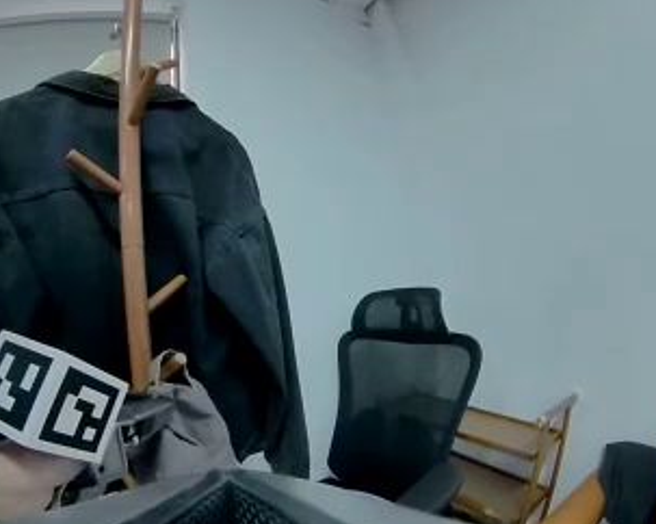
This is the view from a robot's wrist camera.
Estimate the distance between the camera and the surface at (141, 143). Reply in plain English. Looks like 44.9 centimeters.
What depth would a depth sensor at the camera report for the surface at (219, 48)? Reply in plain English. Its depth is about 133.0 centimeters.
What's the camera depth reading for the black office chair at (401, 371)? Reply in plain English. That's 111.6 centimeters.
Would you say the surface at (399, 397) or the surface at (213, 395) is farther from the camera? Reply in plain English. I'd go with the surface at (399, 397).
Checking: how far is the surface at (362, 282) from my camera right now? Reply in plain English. Estimated at 156.5 centimeters.
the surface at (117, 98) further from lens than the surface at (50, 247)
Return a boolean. true
